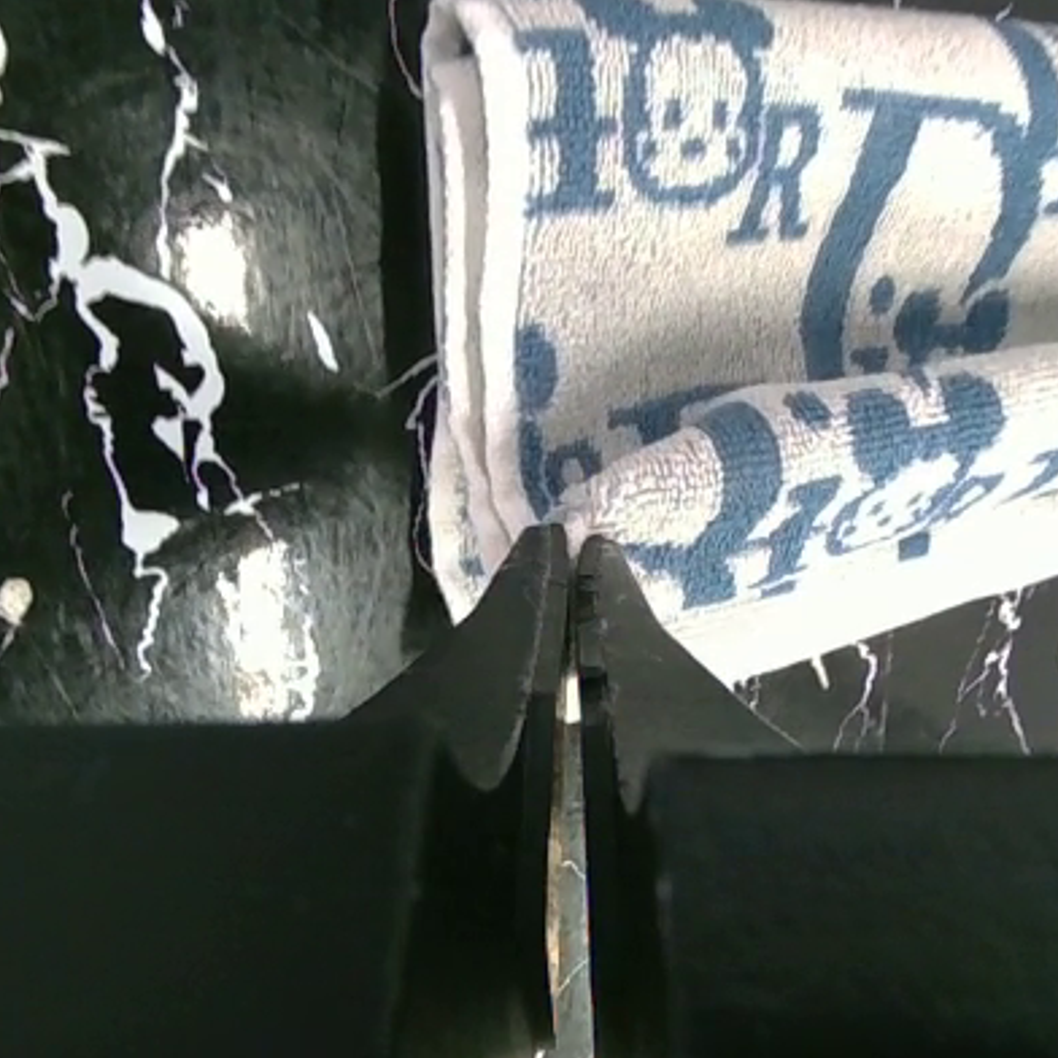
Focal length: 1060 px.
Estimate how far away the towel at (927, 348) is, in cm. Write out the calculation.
Actual size ≈ 12.6 cm
Opposite edges: (916, 616), (942, 15)
Size in pixels = √((942 - 916)² + (616 - 15)²) = 602 px
Distance = focal length · actual size / size in pixels = 1060 · 12.6 / 602 = 22.2 cm
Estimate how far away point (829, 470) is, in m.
0.16
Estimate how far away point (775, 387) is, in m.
0.17
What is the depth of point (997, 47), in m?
0.19
